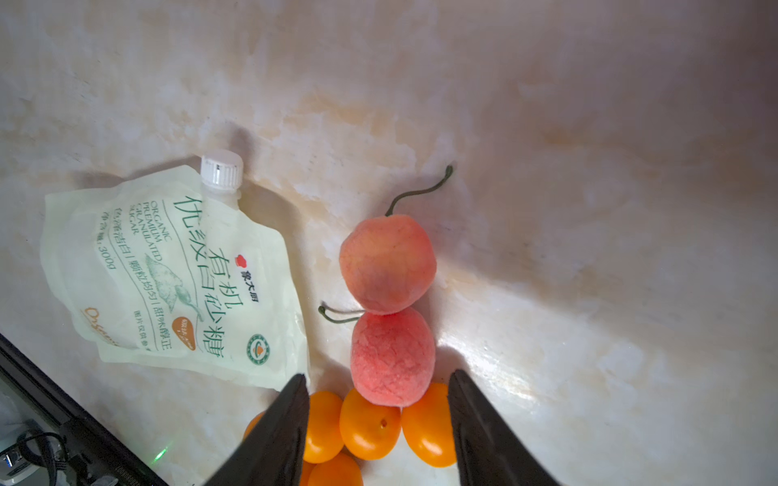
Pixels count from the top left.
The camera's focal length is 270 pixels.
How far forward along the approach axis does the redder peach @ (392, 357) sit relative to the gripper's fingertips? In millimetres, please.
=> 17
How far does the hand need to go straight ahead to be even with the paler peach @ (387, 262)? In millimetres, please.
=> 26
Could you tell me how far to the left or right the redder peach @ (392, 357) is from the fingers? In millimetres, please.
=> 7 right
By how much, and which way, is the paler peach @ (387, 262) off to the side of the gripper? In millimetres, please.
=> 5 right
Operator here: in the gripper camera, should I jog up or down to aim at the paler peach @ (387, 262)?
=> up
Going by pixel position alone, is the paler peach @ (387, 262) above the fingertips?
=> yes
